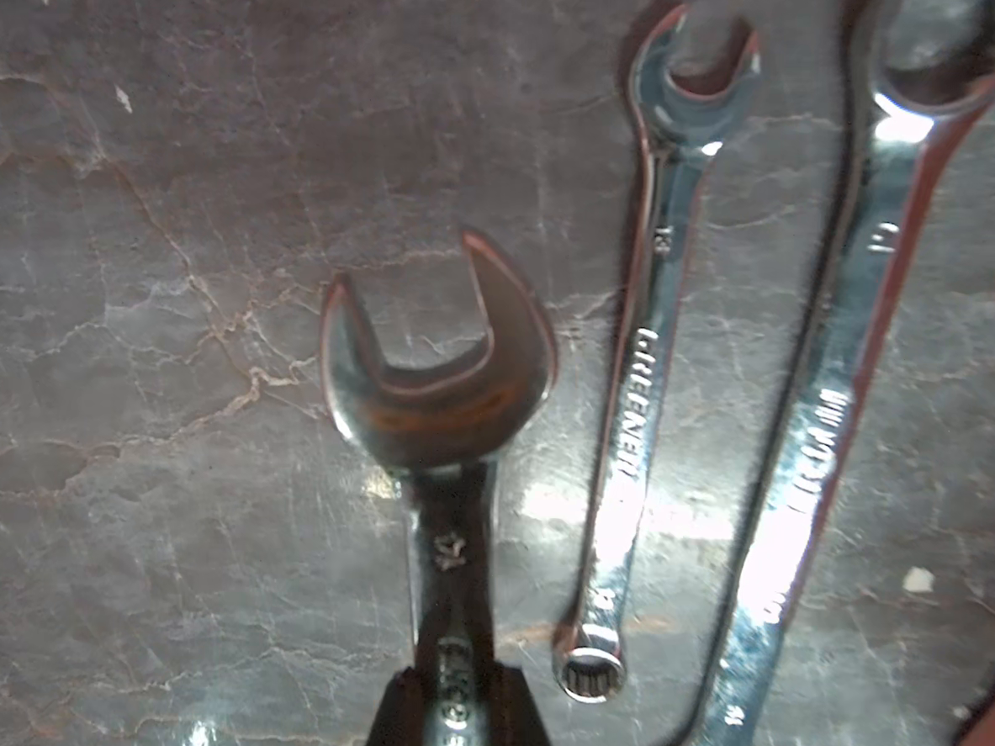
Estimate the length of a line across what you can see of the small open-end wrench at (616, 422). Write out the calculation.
Physical size ≈ 15.1 cm
Endpoints: (559, 682), (690, 92)
Apparent size = √((690 - 559)² + (682 - 92)²) = 604 px
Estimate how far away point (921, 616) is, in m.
0.150
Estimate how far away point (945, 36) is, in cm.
10.9
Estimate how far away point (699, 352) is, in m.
0.138
